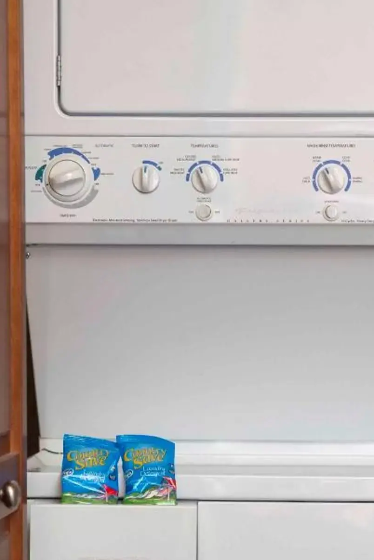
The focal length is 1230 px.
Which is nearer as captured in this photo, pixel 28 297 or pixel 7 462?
pixel 7 462

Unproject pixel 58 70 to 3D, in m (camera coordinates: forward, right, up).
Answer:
(1.84, -0.19, 0.31)

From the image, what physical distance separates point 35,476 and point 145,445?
16 centimetres

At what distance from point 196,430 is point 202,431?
1cm

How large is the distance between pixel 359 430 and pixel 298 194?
15.1 inches

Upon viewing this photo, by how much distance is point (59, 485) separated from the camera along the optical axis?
176 cm

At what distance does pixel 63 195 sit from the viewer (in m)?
1.83

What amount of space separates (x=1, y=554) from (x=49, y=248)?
1.63 ft

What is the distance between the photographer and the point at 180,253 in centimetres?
188

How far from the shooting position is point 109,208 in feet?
6.00

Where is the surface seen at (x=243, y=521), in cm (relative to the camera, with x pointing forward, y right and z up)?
(171, 8, -34)

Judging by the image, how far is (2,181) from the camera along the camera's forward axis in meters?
1.64

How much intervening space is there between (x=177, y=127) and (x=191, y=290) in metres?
0.25

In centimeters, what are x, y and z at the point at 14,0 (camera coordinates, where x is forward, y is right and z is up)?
(171, -23, 38)

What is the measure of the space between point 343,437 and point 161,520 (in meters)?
0.35

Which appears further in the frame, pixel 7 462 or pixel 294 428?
pixel 294 428

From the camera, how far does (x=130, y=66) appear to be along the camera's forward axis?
1832 mm

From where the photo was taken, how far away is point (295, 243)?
184cm

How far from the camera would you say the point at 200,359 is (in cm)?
191

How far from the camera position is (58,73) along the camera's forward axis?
1.84 meters
